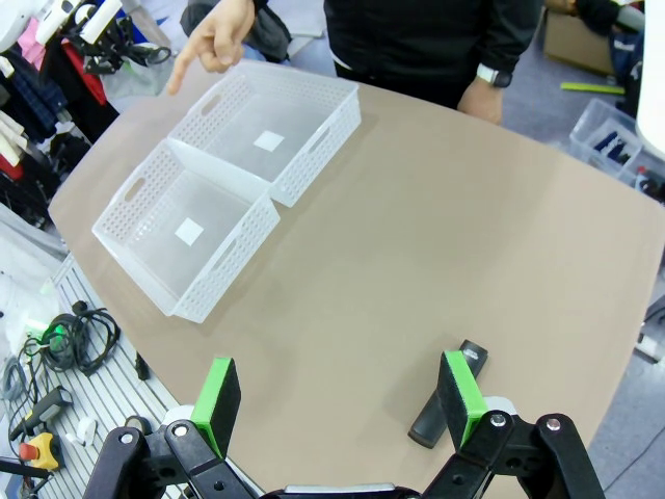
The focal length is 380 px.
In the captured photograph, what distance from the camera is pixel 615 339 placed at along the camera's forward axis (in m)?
0.35

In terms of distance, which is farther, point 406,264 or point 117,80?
point 117,80

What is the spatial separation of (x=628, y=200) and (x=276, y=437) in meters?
0.56

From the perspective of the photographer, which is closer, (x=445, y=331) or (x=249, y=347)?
(x=445, y=331)

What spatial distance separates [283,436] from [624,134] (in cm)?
183.0

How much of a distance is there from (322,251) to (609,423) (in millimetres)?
1225

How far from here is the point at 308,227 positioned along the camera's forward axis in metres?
0.53

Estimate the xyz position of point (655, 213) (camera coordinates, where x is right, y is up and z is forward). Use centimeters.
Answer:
(45.0, 6.0, 38.8)

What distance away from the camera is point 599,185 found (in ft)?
1.42

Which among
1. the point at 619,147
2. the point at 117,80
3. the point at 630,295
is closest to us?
the point at 630,295

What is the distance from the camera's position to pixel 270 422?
42.2 cm

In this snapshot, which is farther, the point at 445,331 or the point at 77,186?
the point at 77,186

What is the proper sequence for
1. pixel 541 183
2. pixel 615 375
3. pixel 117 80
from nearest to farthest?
1. pixel 615 375
2. pixel 541 183
3. pixel 117 80

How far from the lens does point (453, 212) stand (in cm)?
48.0

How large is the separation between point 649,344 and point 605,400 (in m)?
1.11

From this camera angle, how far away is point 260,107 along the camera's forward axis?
2.256 feet

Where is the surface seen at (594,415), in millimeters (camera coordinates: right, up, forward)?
(289, -175, 320)

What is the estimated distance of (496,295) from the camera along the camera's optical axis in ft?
1.37

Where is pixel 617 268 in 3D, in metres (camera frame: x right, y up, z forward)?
(0.357, -0.015, 0.380)

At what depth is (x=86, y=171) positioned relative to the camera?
0.81 metres

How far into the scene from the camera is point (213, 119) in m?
0.67

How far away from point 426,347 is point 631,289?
27.4 cm

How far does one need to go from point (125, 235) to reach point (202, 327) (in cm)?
26.7
